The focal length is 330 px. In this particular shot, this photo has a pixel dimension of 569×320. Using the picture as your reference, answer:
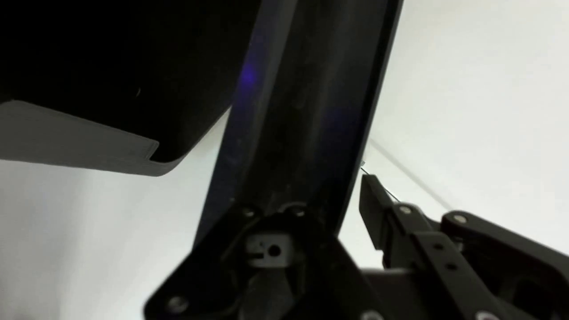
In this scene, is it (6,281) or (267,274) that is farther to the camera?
(6,281)

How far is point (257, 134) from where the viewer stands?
0.452 feet

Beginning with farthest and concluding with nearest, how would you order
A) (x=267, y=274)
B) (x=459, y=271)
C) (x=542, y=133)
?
(x=542, y=133) > (x=267, y=274) > (x=459, y=271)

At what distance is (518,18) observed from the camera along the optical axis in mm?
657

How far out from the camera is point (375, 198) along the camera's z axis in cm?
14.1

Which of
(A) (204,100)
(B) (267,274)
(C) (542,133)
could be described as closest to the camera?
(B) (267,274)

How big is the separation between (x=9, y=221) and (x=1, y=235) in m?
0.04

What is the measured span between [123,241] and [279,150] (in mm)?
659

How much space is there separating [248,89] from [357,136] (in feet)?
0.17

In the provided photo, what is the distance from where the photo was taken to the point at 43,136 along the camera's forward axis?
0.901ft

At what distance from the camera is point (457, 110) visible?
0.66m

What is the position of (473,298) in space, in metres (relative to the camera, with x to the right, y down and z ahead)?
(0.043, 0.031, 0.075)

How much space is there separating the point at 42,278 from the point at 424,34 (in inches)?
37.72

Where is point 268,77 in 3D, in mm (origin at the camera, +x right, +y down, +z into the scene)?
(-8, -35, 136)

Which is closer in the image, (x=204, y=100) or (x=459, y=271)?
(x=459, y=271)

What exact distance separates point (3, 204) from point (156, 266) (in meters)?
0.36

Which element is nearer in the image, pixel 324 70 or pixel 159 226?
pixel 324 70

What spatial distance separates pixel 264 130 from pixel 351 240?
65 mm

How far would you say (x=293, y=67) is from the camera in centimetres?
14.4

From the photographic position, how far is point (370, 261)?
0.299ft

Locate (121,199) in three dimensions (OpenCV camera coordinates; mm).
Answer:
(-347, 80, 685)

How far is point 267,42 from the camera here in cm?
13.2

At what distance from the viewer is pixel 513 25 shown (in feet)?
2.16
